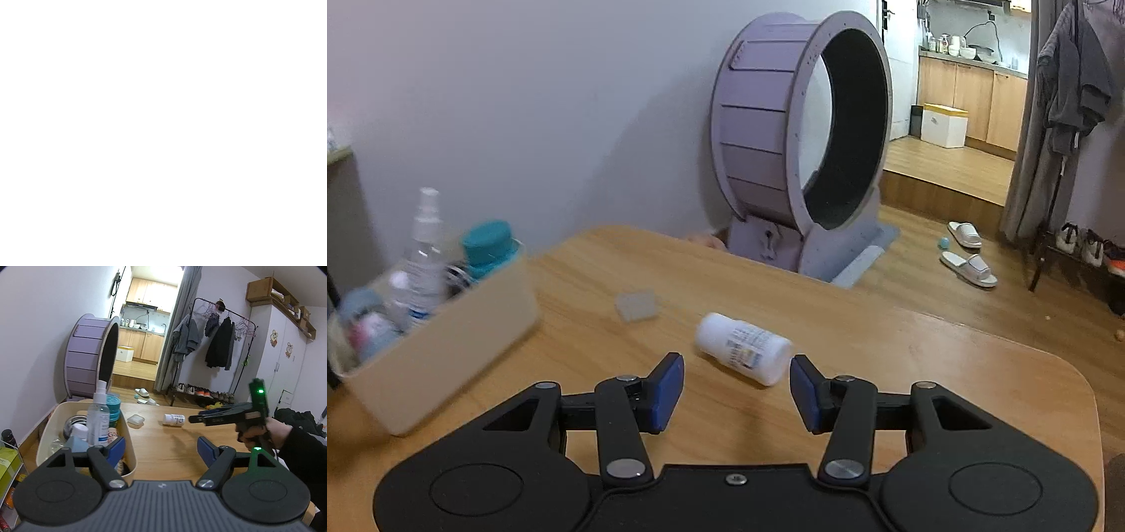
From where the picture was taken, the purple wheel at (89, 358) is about 93.5 centimetres away.
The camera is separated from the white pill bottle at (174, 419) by 42.4 centimetres.
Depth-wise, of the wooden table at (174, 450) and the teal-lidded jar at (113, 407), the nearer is the teal-lidded jar.
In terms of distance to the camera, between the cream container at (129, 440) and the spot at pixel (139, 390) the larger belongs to the spot at pixel (139, 390).
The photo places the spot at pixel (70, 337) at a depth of 86.7 centimetres.
